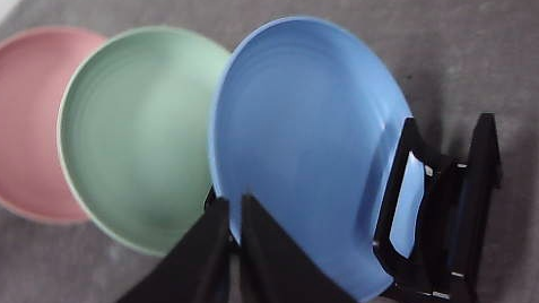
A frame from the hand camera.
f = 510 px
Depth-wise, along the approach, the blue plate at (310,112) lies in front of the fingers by 20.9 centimetres.
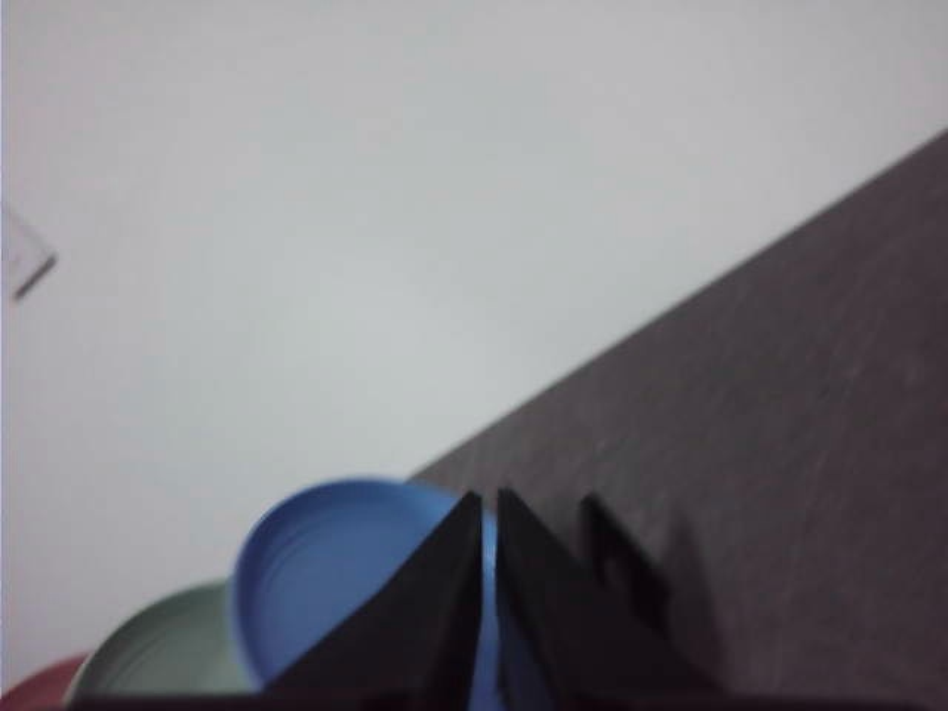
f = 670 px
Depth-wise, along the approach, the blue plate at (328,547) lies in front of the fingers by 20.9 centimetres.
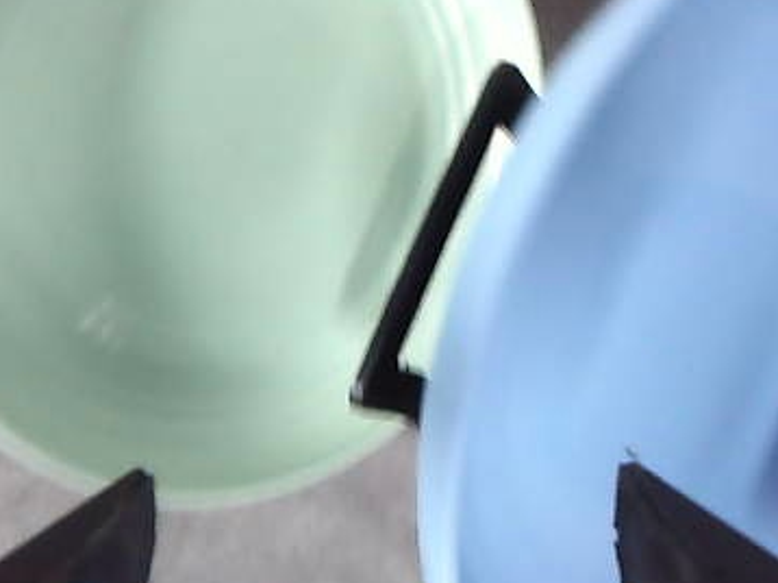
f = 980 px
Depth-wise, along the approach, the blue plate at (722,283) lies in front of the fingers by 11.9 centimetres.
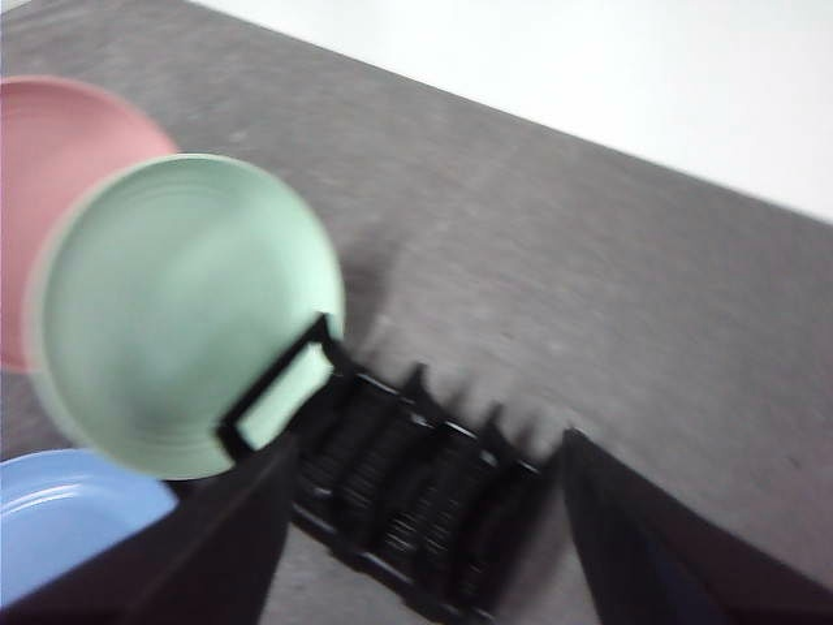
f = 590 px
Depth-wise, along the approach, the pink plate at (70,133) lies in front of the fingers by 33.9 centimetres.
